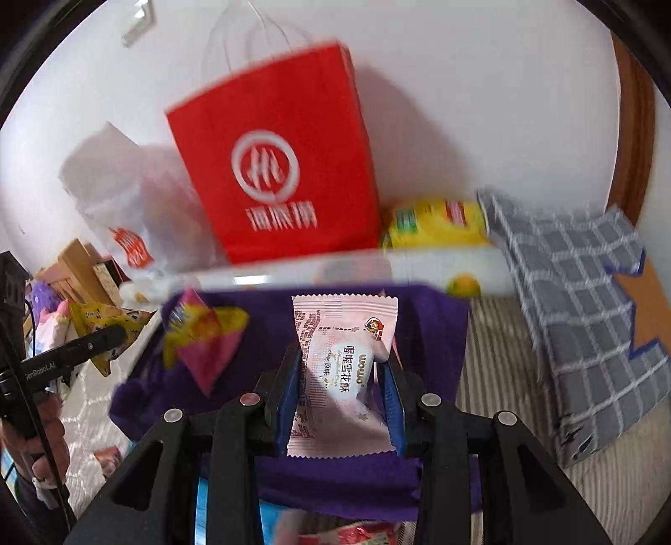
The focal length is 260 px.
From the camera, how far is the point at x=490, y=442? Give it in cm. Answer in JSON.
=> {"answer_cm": 5.9}
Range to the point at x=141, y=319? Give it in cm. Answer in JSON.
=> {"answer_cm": 17.9}
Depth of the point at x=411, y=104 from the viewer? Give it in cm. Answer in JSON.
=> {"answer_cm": 27.0}
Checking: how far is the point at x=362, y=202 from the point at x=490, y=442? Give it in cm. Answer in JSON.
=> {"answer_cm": 25.1}
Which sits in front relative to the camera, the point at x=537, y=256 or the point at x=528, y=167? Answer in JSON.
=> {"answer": "point at x=537, y=256"}
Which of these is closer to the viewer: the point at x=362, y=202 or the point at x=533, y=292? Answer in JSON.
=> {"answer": "point at x=533, y=292"}
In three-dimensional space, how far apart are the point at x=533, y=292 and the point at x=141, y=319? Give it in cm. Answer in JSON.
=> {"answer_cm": 34.5}
